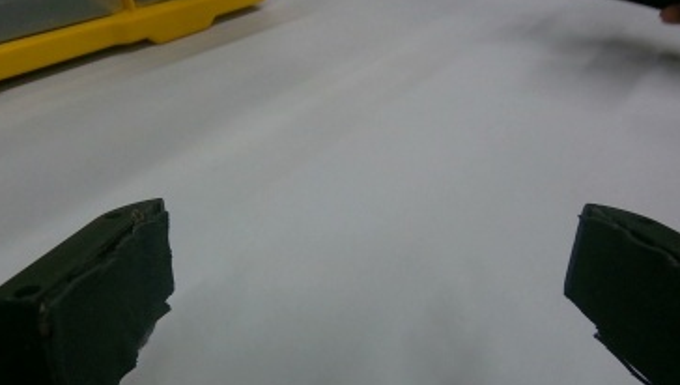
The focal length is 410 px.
[request] Say which is more distant from the camera: point column 88, row 322 or point column 494, row 81.
(A) point column 494, row 81 (B) point column 88, row 322
[reply] (A) point column 494, row 81
[request] Check: point column 464, row 142 nearer than 0.4 m to camera?
(A) No (B) Yes
[reply] (B) Yes
[request] Compared with point column 331, row 81, is point column 391, row 354 farther from the camera?
(A) Yes (B) No
[reply] (B) No
[request] Which is the more faraway one, point column 451, row 331 or point column 114, row 105?
(A) point column 451, row 331 (B) point column 114, row 105
[reply] (B) point column 114, row 105
